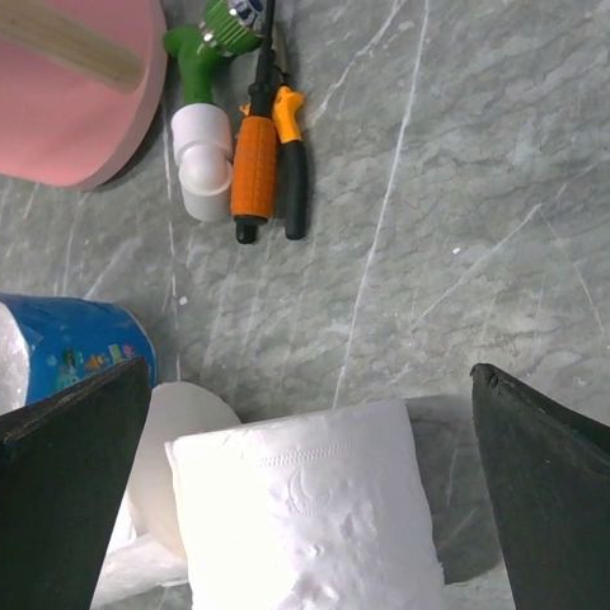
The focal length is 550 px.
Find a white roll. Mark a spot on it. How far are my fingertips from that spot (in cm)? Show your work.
Where the fingertips would meet: at (306, 371), depth ~ 14.9 cm
White roll: at (300, 498), depth ~ 21.4 cm
Forward = object depth - fingertip depth = 21.4 - 14.9 = 6.5 cm
Right of the fingertips ~ -0.5 cm
Down from the fingertips ~ 5.8 cm
Total distance = sqrt(forward**2 + right**2 + down**2) = sqrt(6.5**2 + (-0.5)**2 + 5.8**2) = 8.7 cm
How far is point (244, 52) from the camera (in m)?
0.372
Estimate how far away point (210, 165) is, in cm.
33.9
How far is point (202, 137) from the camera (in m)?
0.340
